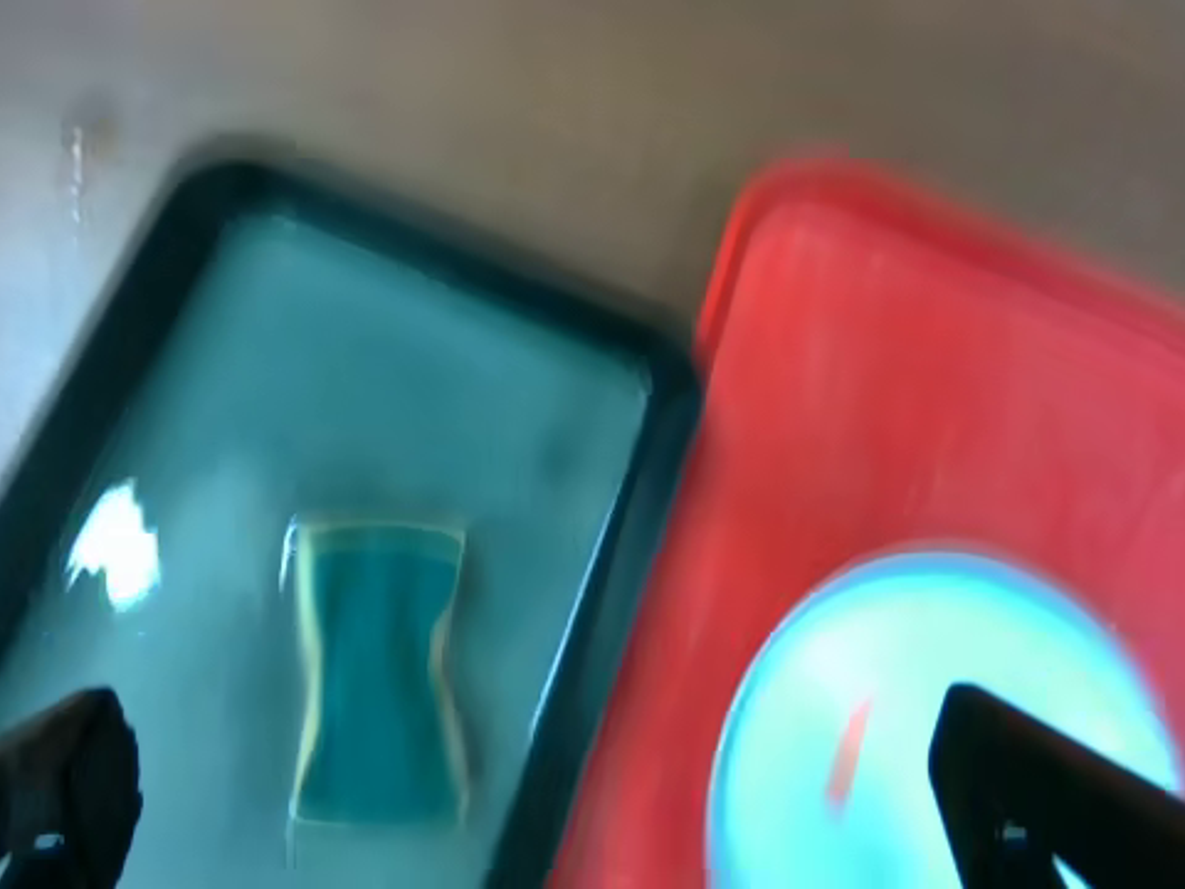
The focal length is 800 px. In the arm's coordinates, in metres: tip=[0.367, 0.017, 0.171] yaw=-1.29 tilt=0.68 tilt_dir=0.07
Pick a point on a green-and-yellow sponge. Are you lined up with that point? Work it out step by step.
Green-and-yellow sponge: pixel (378, 667)
Where the gripper would land if it went straight down: (439, 653)
Gap right in the image: about -0.020 m
Gap up in the image: about -0.005 m
Image right, in the arm's axes = (cos(yaw), sin(yaw)) = (cos(-1.29), sin(-1.29)) = (0.277, -0.961)
Image up, in the arm's axes = (-sin(yaw), cos(yaw)) = (0.961, 0.277)
Move = gap right * image right + gap up * image up = -0.020 * (0.277, -0.961) + (-0.005) * (0.961, 0.277) = (-0.010, 0.018) m
New position = tip + move = (0.367, 0.017) + (-0.010, 0.018) = (0.357, 0.035) m
Length of the move = sqrt((-0.010)^2 + 0.018^2) = 0.021 m
Lined up (within 0.02 m)? 0.021 >= 0.02, so no
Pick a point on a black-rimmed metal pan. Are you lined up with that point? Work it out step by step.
Black-rimmed metal pan: pixel (435, 346)
Where the gripper would land if it went straight down: (439, 653)
Gap right in the image: about -0.005 m
Gap up in the image: about 0.109 m
Image right, in the arm's axes = (cos(yaw), sin(yaw)) = (cos(-1.29), sin(-1.29)) = (0.277, -0.961)
Image up, in the arm's axes = (-sin(yaw), cos(yaw)) = (0.961, 0.277)
Move = gap right * image right + gap up * image up = -0.005 * (0.277, -0.961) + 0.109 * (0.961, 0.277) = (0.103, 0.035) m
New position = tip + move = (0.367, 0.017) + (0.103, 0.035) = (0.470, 0.052) m
Length of the move = sqrt(0.103^2 + 0.035^2) = 0.109 m
Lined up (within 0.02 m)? 0.109 >= 0.02, so no
